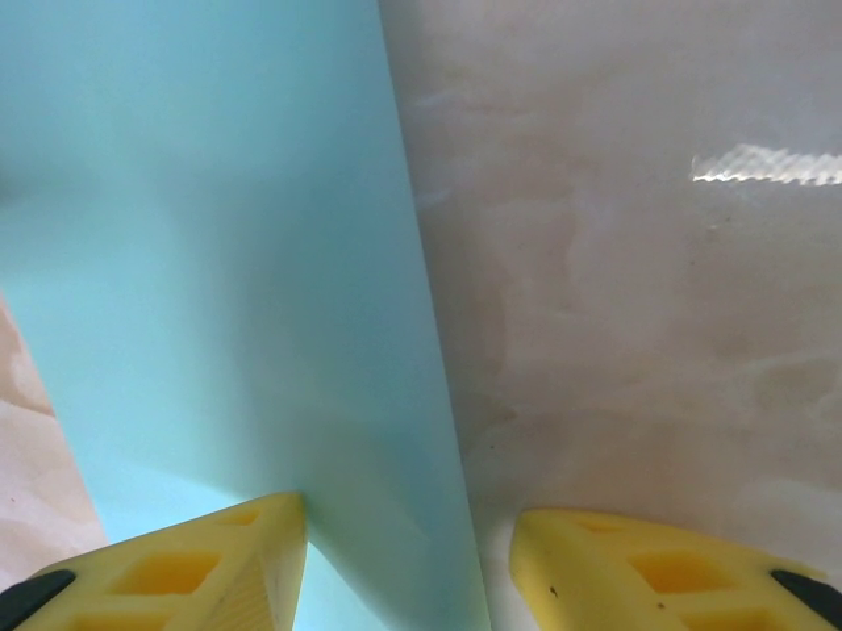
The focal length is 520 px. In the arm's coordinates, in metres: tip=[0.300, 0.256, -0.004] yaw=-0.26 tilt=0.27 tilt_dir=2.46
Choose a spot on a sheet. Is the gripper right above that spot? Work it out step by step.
Sheet: pixel (224, 263)
Where the gripper would land: (424, 516)
Error right in the image ≈ -0.029 m
Error up in the image ≈ 0.047 m
Image right, in the arm's axes = (cos(yaw), sin(yaw)) = (cos(-0.26), sin(-0.26)) = (0.966, -0.257)
Image up, in the arm's axes = (-sin(yaw), cos(yaw)) = (0.257, 0.966)
Move = error right · image right + error up · image up = -0.029 · (0.966, -0.257) + 0.047 · (0.257, 0.966) = (-0.016, 0.053) m
Target = tip + move = (0.300, 0.256) + (-0.016, 0.053) = (0.284, 0.309) m
Distance to move = √((-0.016)² + 0.053²) = 0.055 m
Lined up (within 0.02 m)? 0.055 ≥ 0.02, so no
